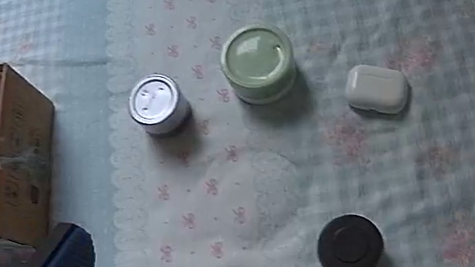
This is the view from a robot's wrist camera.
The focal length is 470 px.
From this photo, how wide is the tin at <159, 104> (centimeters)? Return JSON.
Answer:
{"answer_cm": 5.2}
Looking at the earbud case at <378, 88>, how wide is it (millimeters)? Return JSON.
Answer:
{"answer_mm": 61}
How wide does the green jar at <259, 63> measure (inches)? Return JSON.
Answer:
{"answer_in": 2.6}
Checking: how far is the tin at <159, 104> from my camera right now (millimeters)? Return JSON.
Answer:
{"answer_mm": 426}
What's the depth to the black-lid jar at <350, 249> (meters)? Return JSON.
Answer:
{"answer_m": 0.347}
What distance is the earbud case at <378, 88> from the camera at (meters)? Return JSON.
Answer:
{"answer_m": 0.429}
